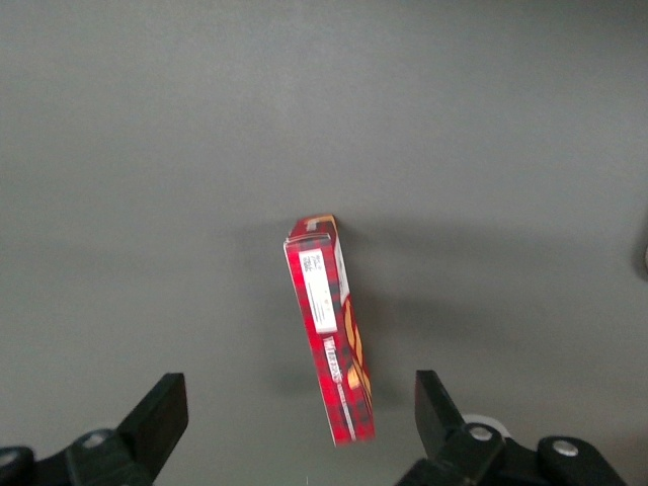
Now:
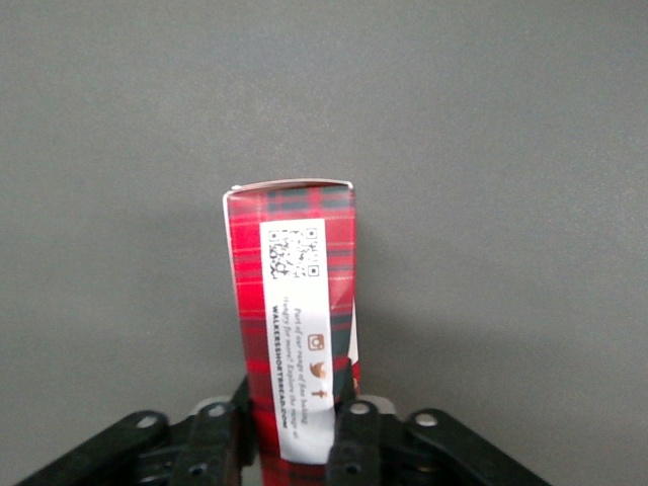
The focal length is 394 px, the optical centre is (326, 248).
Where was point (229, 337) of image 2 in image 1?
[283, 286]
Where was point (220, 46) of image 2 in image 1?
[260, 143]
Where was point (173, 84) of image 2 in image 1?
[239, 165]
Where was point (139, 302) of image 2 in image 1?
[237, 273]
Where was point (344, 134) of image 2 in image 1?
[329, 182]
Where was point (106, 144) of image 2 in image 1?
[210, 199]
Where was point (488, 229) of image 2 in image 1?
[409, 223]
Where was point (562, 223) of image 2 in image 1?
[449, 216]
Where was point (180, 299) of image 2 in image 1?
[257, 270]
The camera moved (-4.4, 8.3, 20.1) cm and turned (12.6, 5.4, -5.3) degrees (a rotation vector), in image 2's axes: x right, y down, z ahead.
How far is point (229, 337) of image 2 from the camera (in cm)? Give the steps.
Same point in image 1: (283, 286)
Lens distortion: small
Corrected for the turn = (283, 286) rotated by (-12.6, -5.4, 5.3) degrees = (234, 372)
Shift in y = 372 - 337 = 35 px
Pixels from centre = 372 - 248 = 124 px
Depth = (focal length * move down - pixels from centre * move ahead) / shift = (394 * 8.3 - 124 * 20.1) / 35 = (3270.2 - 2492.4) / 35 = 777.8 / 35 = 22.2 cm
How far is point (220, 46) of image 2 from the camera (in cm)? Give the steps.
Same point in image 1: (260, 143)
Lens distortion: small
Corrected for the turn = (260, 143) rotated by (-12.6, -5.4, 5.3) degrees = (230, 224)
Shift in y = 224 - 46 = 178 px
Pixels from centre = 224 - 248 = -24 px
Depth = (focal length * move down - pixels from centre * move ahead) / shift = (394 * 8.3 - (-24) * 20.1) / 178 = (3270.2 - (-482.4)) / 178 = 3752.6 / 178 = 21.1 cm
